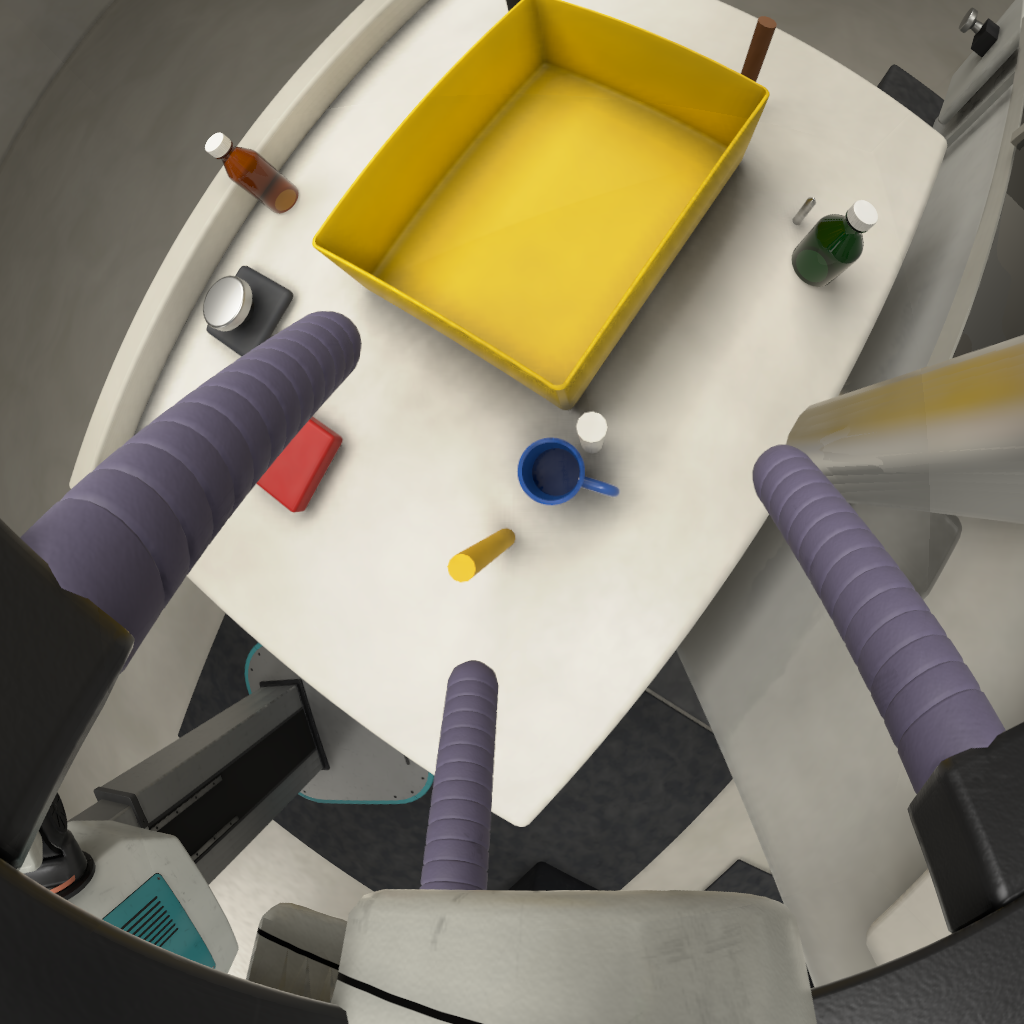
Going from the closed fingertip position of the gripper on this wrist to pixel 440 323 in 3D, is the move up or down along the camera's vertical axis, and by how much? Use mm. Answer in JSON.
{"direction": "up", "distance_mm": 165}

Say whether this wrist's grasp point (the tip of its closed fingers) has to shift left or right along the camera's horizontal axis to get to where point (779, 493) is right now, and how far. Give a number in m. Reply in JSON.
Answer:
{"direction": "right", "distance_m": 0.056}

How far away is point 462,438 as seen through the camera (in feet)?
1.806

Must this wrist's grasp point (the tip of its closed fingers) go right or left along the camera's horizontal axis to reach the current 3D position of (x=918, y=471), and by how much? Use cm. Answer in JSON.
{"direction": "right", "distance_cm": 11.9}

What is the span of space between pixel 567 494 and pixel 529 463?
0.048 m

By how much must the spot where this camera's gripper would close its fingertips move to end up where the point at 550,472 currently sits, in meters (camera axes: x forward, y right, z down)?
(0.392, 0.034, -0.039)

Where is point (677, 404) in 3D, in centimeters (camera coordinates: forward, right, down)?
(51.5, 16.8, -10.9)

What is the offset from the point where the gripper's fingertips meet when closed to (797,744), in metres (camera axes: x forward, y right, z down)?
(0.242, 0.241, 0.201)

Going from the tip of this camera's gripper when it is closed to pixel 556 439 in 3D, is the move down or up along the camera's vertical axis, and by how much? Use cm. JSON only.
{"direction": "up", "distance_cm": 6.3}

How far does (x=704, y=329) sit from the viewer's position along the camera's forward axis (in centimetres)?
50.5

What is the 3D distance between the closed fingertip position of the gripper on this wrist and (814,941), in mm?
330

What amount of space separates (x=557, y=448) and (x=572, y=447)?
0.067m

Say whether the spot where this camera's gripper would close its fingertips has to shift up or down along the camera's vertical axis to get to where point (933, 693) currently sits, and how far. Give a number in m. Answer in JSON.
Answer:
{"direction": "down", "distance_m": 0.027}

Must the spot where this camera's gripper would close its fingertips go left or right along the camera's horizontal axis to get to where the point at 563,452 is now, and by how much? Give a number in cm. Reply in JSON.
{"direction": "right", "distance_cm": 4.6}

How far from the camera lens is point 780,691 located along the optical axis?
466mm

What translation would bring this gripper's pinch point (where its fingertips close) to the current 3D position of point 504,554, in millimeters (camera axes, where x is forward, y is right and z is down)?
(411, -13, 45)

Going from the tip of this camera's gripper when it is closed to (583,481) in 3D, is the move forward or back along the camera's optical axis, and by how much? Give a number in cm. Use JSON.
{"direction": "forward", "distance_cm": 33.1}

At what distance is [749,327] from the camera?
497 millimetres

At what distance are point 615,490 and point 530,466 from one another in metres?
0.091

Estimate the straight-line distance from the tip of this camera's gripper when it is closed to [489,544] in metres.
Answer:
0.292
